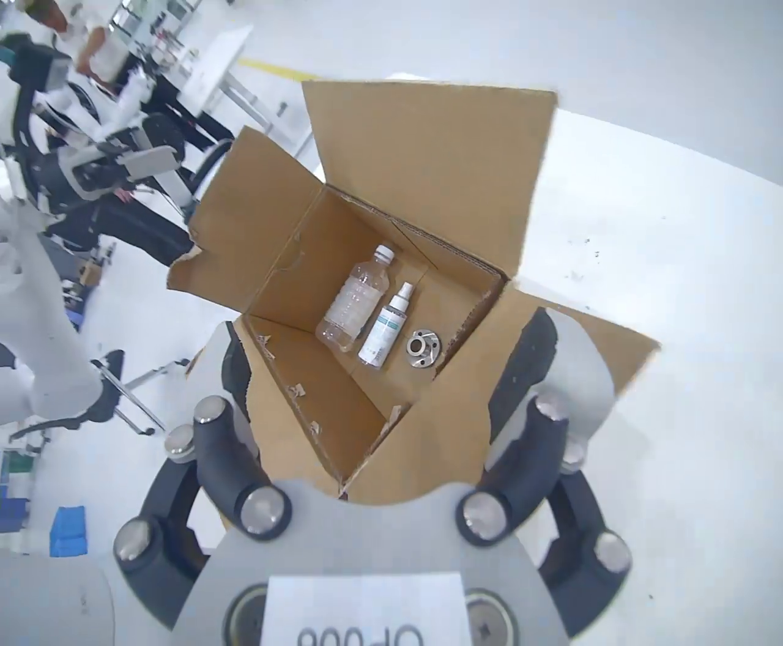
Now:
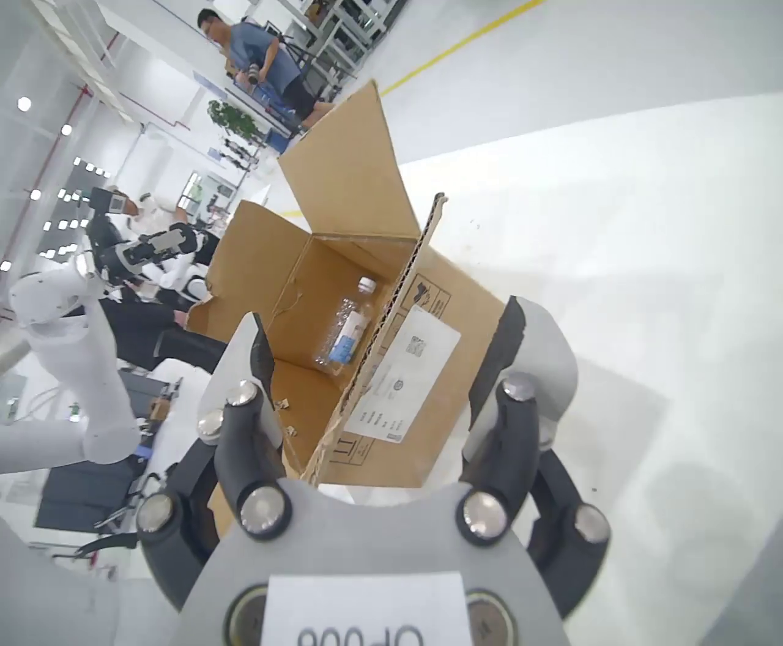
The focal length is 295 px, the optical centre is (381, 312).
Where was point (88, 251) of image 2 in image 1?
[12, 157]
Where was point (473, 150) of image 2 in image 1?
[607, 131]
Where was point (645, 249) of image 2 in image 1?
out of view
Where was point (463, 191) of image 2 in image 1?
[583, 190]
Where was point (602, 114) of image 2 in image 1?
[682, 87]
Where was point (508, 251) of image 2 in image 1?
[634, 314]
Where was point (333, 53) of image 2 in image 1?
out of view
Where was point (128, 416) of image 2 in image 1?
[86, 370]
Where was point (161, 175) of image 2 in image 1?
out of view
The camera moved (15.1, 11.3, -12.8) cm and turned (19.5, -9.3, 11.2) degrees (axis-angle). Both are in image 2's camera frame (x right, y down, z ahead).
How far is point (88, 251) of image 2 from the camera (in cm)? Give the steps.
Match in image 1: (12, 157)
Lens distortion: too large to triangulate
Estimated depth ≈ 45.2 cm
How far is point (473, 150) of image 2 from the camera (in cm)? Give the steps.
Match in image 1: (607, 131)
Lens distortion: too large to triangulate
Estimated depth ≈ 49.8 cm
